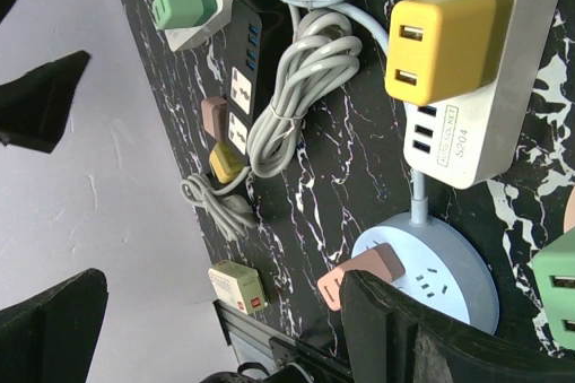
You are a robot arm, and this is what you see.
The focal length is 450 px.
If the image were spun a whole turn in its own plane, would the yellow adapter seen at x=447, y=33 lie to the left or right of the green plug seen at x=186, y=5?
right
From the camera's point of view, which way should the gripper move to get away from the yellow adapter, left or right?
left
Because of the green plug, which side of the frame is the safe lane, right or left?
right
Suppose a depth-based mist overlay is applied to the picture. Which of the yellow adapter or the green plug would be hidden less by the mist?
the yellow adapter
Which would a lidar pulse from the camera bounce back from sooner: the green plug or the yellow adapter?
the yellow adapter
